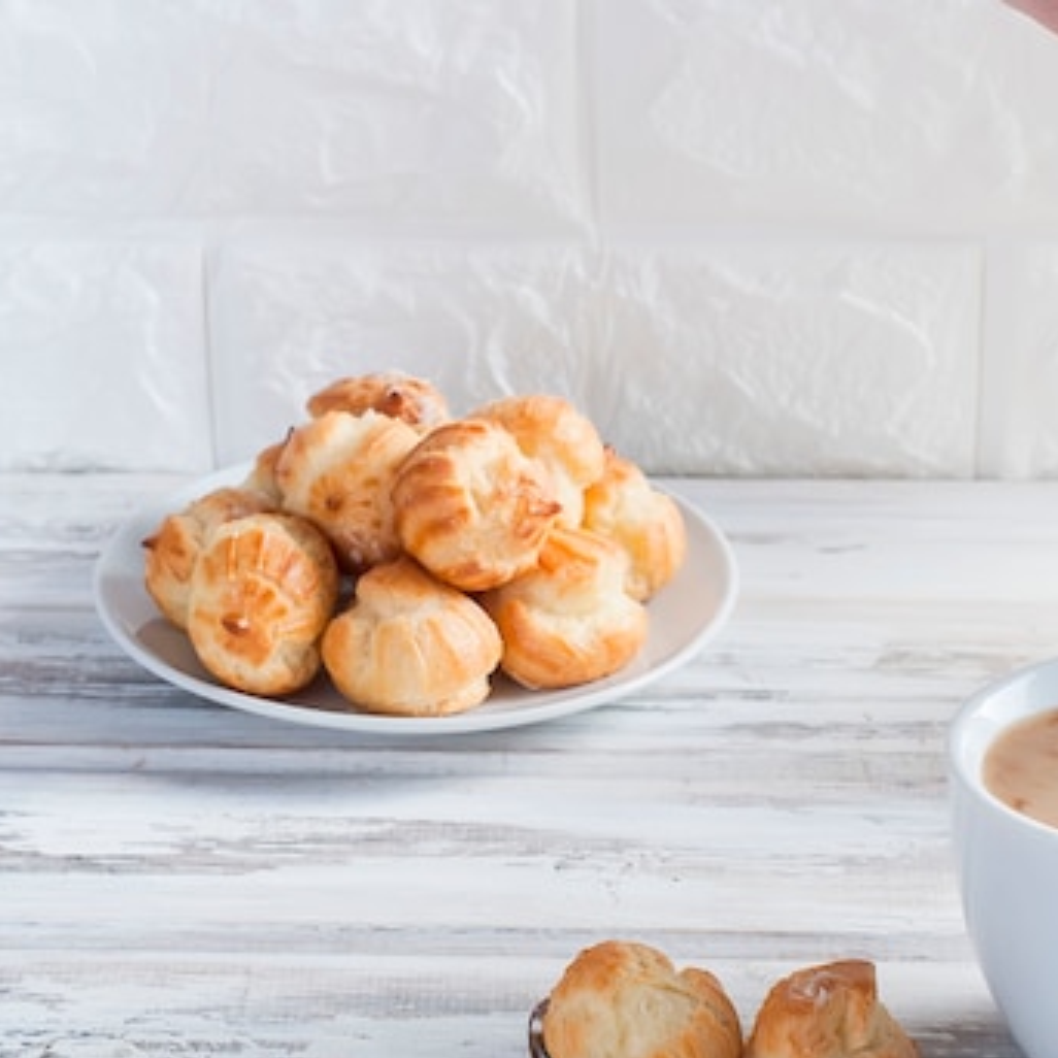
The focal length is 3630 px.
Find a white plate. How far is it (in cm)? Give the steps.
Pixel: (505, 700)
Endpoints: (109, 632), (709, 638)
Size in pixels = √((709 - 109)² + (638 - 632)²) = 600 px
Physical size ≈ 17.2 cm
Depth = focal length · physical size / size in pixels = 3630 · 17.2 / 600 = 104.1 cm
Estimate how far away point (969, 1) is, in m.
1.143
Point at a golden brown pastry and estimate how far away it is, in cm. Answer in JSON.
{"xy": [641, 1034], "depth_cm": 79.3}
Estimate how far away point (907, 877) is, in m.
0.916
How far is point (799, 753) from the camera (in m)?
0.991
